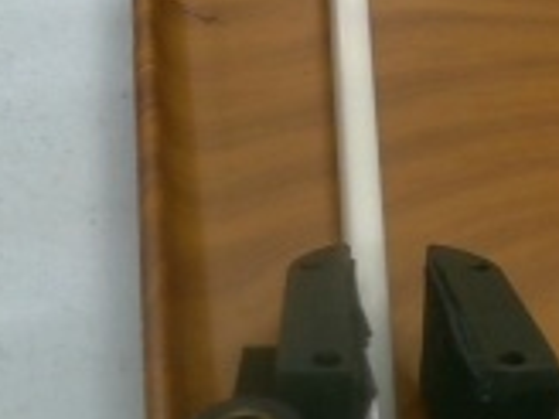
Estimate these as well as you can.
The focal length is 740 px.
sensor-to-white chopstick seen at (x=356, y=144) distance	129 millimeters.
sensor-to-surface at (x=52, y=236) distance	121 millimeters.
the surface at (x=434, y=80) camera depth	143 millimeters.
